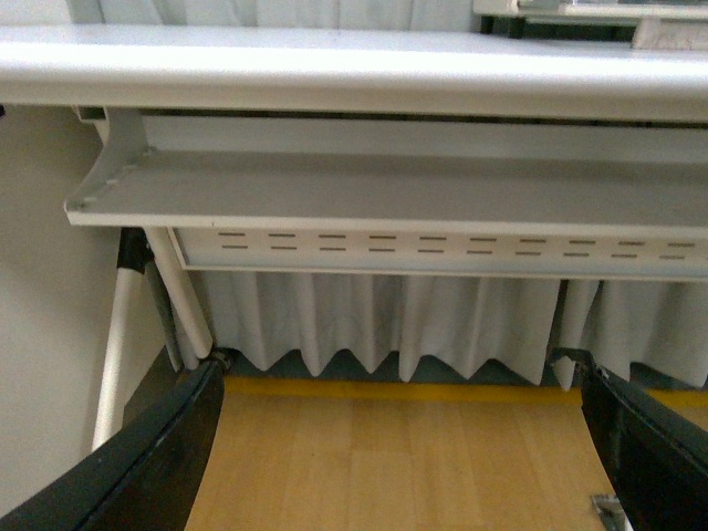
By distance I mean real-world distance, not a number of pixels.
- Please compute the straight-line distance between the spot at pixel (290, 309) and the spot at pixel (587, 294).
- Roughly 0.61 m in a straight line.
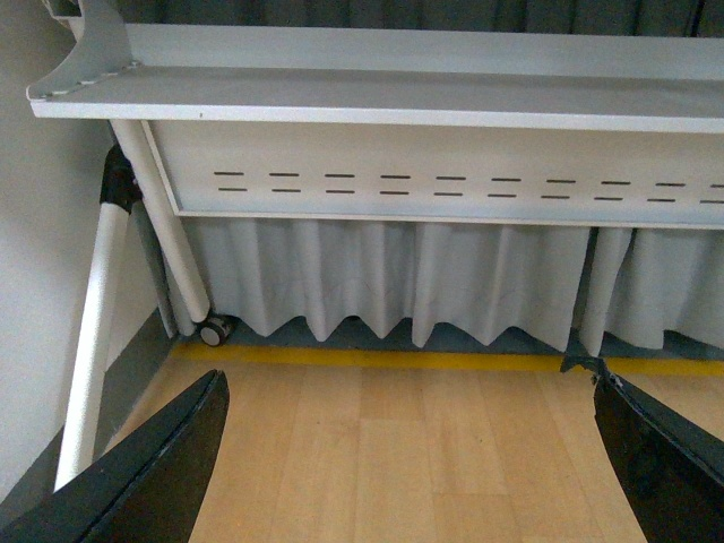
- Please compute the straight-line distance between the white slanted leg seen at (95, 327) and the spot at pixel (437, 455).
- Roughly 0.56 m in a straight line.
